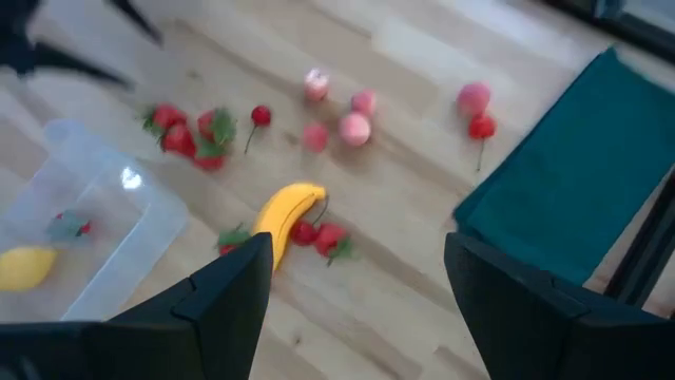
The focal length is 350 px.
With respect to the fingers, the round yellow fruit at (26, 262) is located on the left.
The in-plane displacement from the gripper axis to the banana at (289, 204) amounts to 5.6 cm to the left and 7.3 cm down.
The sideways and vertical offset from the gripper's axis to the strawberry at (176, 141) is 17.8 cm to the left and 2.4 cm down.
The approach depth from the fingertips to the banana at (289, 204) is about 20.7 cm.
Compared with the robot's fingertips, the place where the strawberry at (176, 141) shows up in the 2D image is higher.
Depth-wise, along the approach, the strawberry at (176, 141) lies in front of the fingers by 25.5 cm.
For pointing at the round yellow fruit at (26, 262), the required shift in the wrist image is down.
